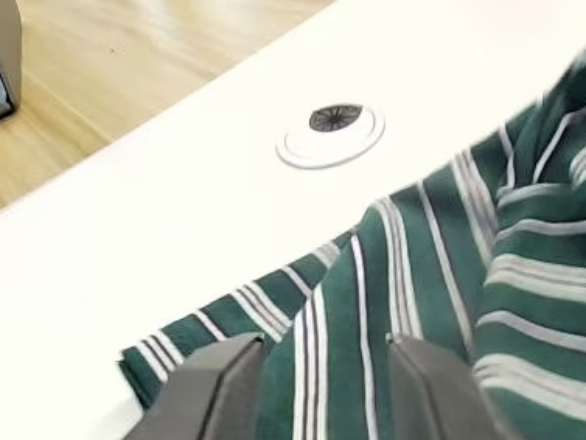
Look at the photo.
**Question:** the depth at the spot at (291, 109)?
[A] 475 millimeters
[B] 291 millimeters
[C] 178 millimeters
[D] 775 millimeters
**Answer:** [B] 291 millimeters

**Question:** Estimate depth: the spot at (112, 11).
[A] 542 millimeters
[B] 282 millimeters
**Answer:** [A] 542 millimeters

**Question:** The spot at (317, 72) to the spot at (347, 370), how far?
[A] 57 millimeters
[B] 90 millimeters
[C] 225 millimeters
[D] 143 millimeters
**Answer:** [C] 225 millimeters

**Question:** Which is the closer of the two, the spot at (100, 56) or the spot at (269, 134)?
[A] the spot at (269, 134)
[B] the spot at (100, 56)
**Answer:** [A] the spot at (269, 134)

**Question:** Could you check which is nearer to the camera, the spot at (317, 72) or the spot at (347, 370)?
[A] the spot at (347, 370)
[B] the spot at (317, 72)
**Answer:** [A] the spot at (347, 370)

